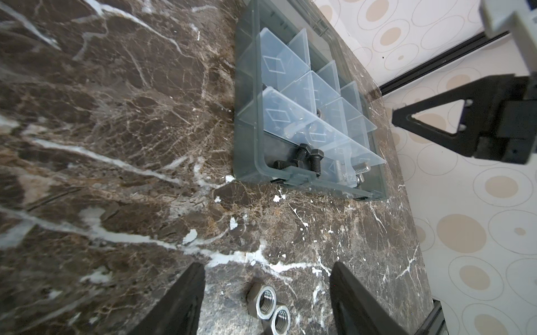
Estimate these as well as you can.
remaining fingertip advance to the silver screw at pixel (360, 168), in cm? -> 20.3 centimetres.
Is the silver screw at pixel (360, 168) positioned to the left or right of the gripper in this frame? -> Right.
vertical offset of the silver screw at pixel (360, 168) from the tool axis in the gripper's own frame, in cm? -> 4.7 centimetres down.
